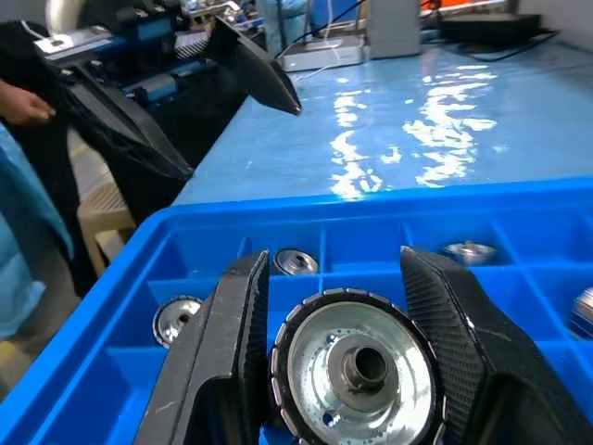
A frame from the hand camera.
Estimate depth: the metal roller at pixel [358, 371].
Approximately 0.068 metres.
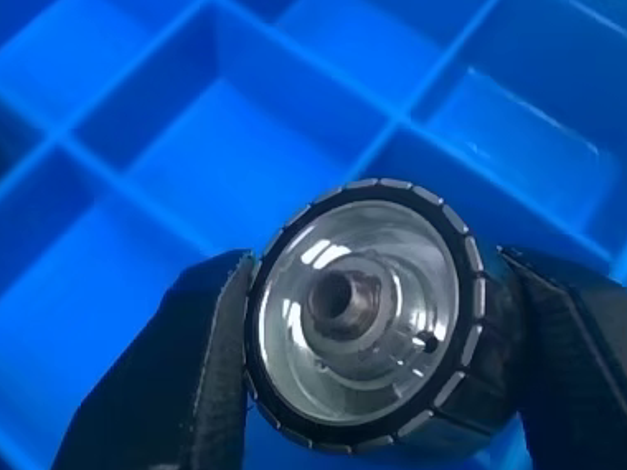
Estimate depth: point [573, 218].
Approximately 0.168 metres.
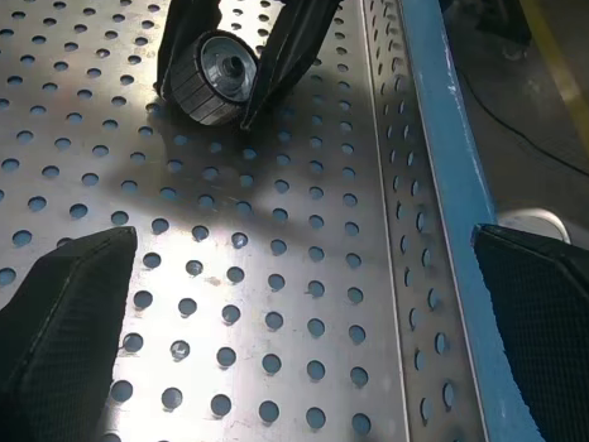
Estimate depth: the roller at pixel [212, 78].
Approximately 0.202 metres.
